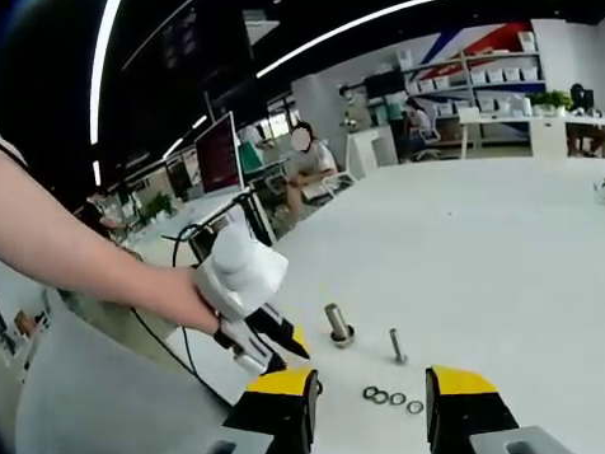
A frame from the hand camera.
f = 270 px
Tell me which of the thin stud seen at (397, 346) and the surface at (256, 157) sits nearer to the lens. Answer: the thin stud seen at (397, 346)
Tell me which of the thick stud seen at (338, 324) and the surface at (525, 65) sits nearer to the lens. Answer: the thick stud seen at (338, 324)
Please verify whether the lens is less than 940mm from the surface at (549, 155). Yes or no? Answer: no
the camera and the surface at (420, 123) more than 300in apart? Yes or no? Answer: no
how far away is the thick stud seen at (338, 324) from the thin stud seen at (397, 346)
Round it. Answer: 9cm
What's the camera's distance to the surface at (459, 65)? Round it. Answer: 397cm
